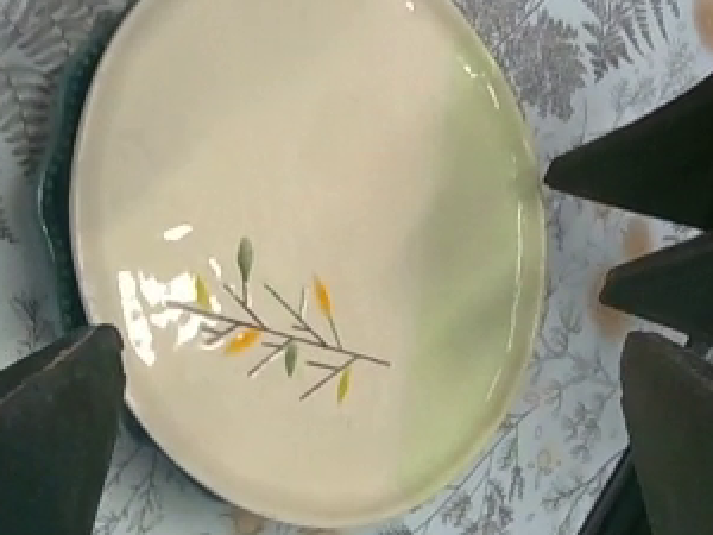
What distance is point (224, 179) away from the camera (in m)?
0.303

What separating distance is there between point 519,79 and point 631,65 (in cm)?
9.9

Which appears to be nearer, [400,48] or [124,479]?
[124,479]

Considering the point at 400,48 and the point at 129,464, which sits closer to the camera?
the point at 129,464

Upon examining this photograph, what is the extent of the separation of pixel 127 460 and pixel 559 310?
23.8 centimetres

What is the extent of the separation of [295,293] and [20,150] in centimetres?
10.0

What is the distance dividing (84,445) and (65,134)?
16.8 cm

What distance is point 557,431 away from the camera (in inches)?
18.09

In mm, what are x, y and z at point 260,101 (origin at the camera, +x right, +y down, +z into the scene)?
(-32, -56, 314)

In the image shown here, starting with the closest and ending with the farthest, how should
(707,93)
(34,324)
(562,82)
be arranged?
(34,324), (707,93), (562,82)

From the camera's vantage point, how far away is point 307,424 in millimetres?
317

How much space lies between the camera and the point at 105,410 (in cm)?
14.3

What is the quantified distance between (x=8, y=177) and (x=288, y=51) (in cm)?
10.2

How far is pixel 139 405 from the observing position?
10.67 inches

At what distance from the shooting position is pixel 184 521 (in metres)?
0.328

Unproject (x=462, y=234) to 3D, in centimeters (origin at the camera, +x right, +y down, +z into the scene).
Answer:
(4.3, -1.4, 37.4)

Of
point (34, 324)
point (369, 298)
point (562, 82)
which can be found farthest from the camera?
point (562, 82)

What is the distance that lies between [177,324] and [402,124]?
12.3 cm

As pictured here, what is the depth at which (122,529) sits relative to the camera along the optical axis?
12.36 inches

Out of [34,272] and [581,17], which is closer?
[34,272]

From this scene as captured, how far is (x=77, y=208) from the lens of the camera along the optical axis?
263 mm

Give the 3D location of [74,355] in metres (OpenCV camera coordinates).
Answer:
(-0.039, 0.012, 0.130)

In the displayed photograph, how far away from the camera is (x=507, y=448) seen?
436 mm
